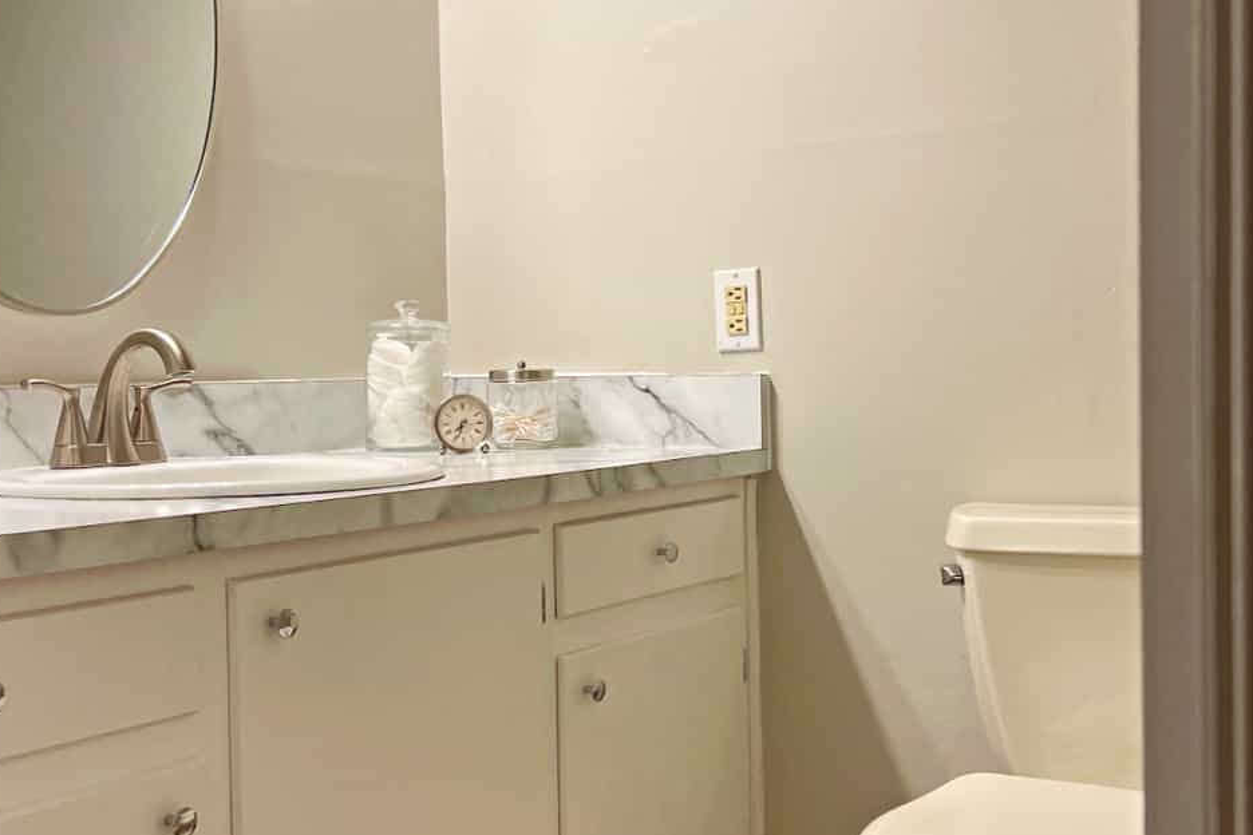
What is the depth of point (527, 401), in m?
2.410
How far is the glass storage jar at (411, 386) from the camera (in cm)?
237.5
